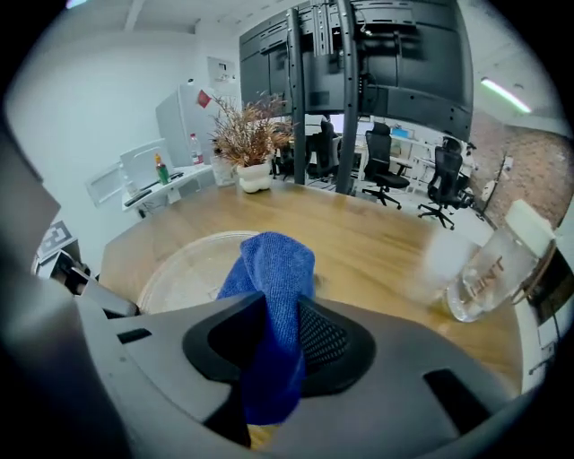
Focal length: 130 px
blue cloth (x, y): x=274, y=304
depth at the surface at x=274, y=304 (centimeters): 10.0
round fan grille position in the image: round fan grille not visible
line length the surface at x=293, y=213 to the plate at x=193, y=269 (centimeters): 22.0
